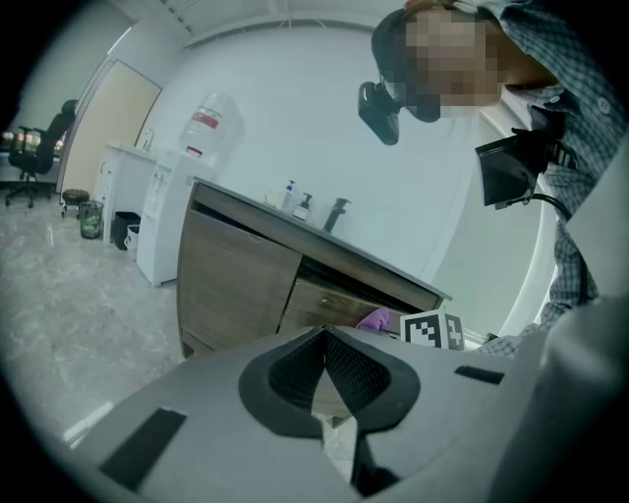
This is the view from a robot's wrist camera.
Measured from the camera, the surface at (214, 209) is 35 cm away.
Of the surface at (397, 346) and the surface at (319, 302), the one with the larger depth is the surface at (319, 302).
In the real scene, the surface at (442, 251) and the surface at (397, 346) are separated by 98 cm, point to point.
